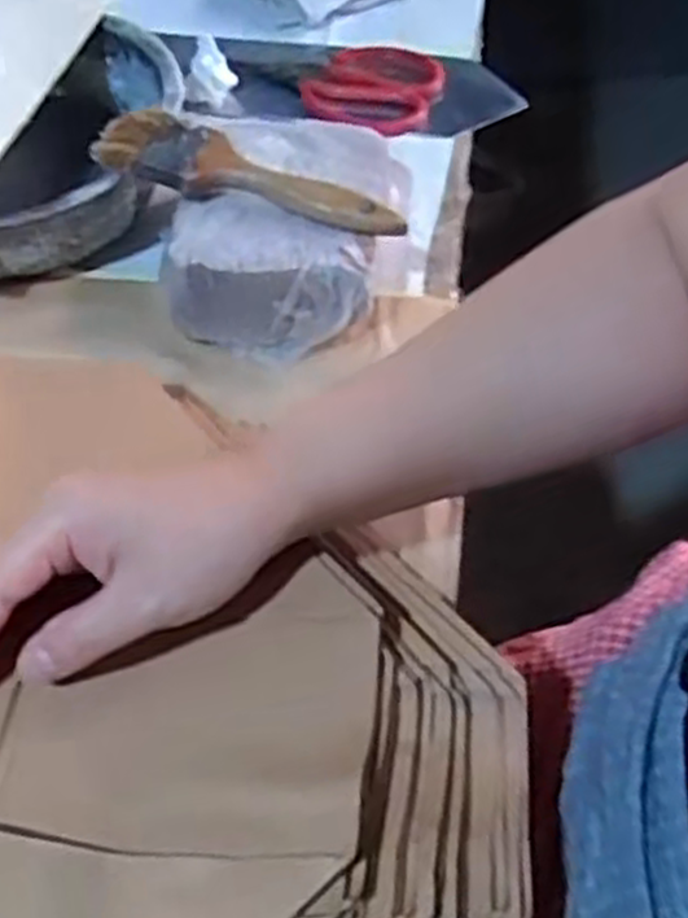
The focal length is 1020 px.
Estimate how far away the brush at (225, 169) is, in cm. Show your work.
Edge pixels: (105, 125), (406, 234)
Real size across the line of sight ≈ 17.7 cm
Size in pixels = √((406 − 105)² + (234 − 125)²) = 320 px
Depth = focal length × real size ÷ size in pixels = 1020 × 17.7 ÷ 320 = 56.4 cm
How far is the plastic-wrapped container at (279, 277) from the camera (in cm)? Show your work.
Edge pixels: (159, 281), (370, 281)
Real size across the line of sight ≈ 12.0 cm
Size in pixels = 370 − 159 = 211 px
Depth = focal length × real size ÷ size in pixels = 1020 × 12.0 ÷ 211 = 58.0 cm
